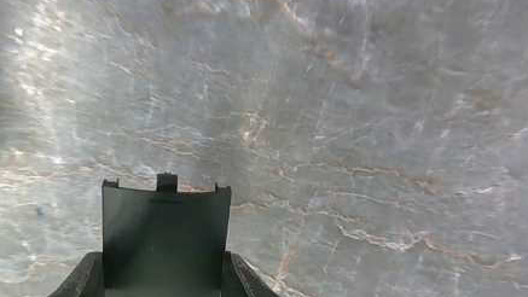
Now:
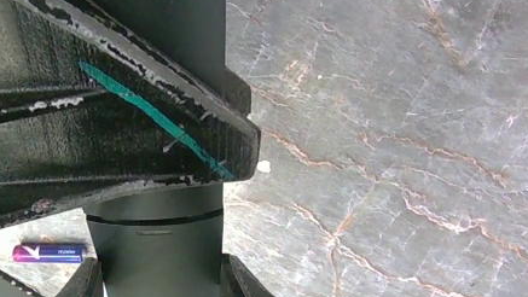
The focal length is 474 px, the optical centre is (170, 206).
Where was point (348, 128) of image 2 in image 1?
[260, 164]
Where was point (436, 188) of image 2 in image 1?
[368, 209]
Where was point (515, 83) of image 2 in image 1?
[412, 88]
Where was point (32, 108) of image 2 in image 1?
moved
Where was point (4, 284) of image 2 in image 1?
out of view
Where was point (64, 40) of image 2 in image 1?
moved
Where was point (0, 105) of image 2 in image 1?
moved
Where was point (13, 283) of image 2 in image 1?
out of view
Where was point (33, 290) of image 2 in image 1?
out of view
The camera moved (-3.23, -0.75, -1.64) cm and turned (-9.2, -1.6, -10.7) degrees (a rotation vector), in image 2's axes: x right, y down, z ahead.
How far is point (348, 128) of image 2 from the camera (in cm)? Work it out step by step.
Same point in image 1: (260, 164)
Lens distortion: small
With the camera's turn undone = (260, 164) rotated by (9.2, 1.6, 10.7) degrees = (290, 105)
Disparity in x = 290 - 348 = -58 px
Pixels from centre = 290 - 170 = 120 px
Depth = (focal length × move right - pixels from centre × move ahead) / disparity = (474 × (-3.23) - 120 × (-1.64)) / (-58) = (-1531.02 - (-196.8)) / (-58) = -1334.22 / (-58) = 23.0 cm
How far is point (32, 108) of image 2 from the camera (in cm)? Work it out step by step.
Same point in image 1: it moved, so can't triangulate
Estimated depth ≈ 8.7 cm
